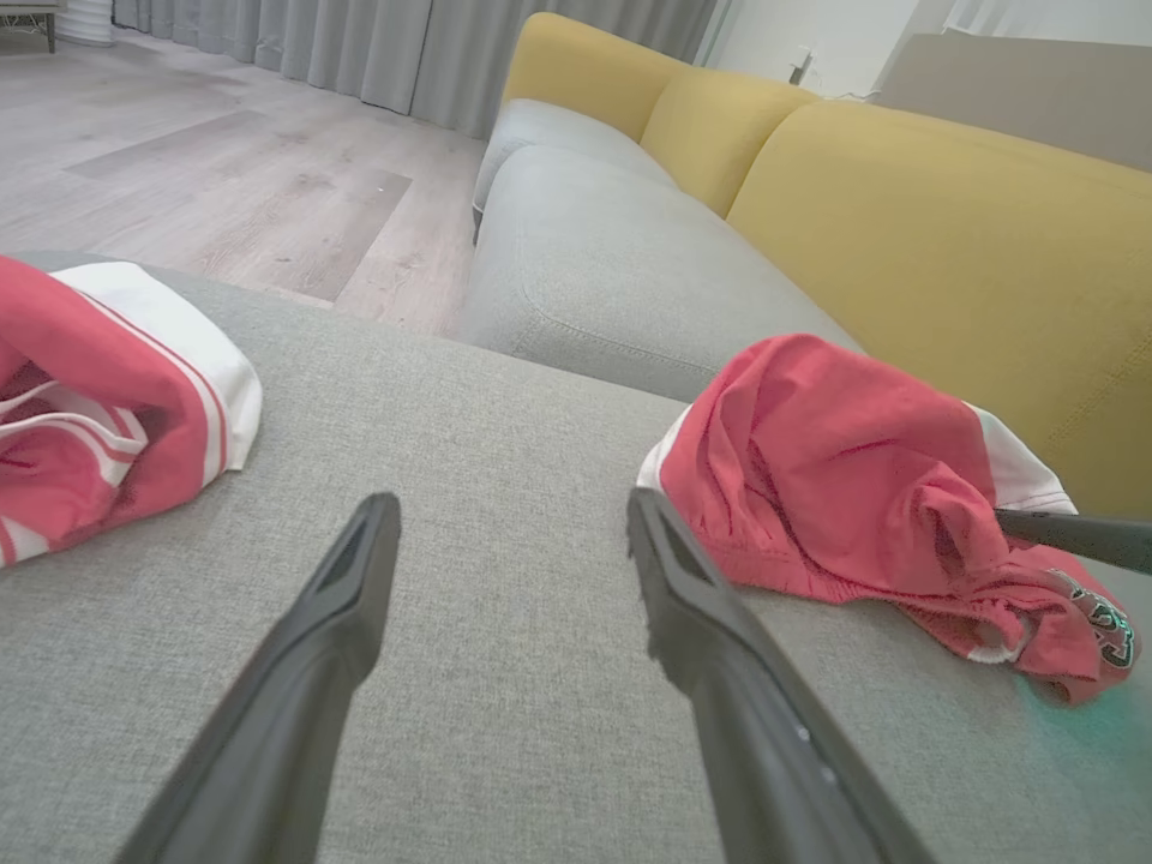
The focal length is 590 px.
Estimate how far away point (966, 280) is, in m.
0.771
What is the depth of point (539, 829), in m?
0.169
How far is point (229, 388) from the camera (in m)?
0.239
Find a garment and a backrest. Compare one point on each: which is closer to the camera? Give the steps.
Garment: pixel (832, 472), depth ≈ 26.7 cm
Backrest: pixel (1051, 277), depth ≈ 66.0 cm
Compare the depths: 26.7 < 66.0
Answer: garment
